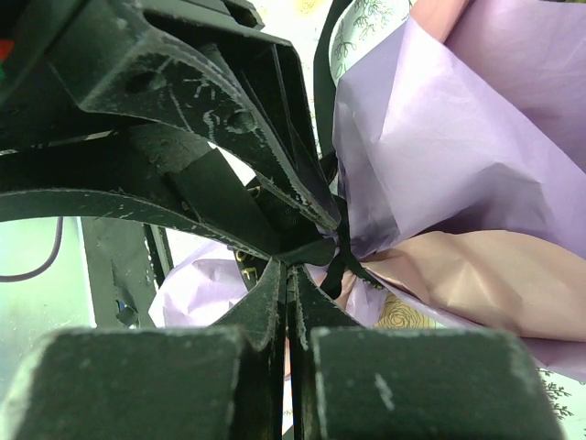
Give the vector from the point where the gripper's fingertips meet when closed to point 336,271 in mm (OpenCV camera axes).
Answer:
(25, 8, 33)

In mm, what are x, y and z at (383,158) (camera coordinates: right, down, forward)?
(27, -19, 107)

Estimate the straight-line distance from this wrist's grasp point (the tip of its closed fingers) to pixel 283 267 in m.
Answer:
0.021

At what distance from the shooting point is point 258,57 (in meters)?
0.126

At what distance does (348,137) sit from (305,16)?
0.650 feet

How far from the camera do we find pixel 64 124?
0.320 feet

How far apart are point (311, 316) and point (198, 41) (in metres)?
0.072

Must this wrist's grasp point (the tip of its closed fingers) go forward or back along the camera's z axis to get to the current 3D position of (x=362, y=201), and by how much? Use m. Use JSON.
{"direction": "forward", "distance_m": 0.020}

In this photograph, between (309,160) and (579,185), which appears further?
(309,160)

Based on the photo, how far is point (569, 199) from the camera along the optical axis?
0.312 feet

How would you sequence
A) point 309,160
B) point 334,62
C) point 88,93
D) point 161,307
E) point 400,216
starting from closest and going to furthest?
1. point 88,93
2. point 400,216
3. point 309,160
4. point 161,307
5. point 334,62

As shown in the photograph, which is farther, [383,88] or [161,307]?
[161,307]

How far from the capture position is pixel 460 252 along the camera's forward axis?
5.81 inches

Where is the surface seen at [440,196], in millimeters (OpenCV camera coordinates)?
(44, -7, 106)

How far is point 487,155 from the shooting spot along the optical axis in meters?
0.089

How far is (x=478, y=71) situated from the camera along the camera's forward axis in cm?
10.9

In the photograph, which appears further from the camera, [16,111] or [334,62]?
[334,62]

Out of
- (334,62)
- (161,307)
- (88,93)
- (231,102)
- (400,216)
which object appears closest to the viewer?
(88,93)

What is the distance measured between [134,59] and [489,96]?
7.9cm

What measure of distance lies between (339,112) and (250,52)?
45mm

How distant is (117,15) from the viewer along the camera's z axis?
62 millimetres

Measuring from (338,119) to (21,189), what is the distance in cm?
11.3

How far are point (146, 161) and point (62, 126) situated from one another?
31 millimetres

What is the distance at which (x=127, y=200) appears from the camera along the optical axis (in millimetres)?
118

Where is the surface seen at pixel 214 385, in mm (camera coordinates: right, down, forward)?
(-7, 14, 31)

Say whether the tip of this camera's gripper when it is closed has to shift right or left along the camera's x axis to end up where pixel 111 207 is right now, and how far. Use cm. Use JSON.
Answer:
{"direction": "left", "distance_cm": 5.8}

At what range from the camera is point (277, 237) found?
16.7 cm
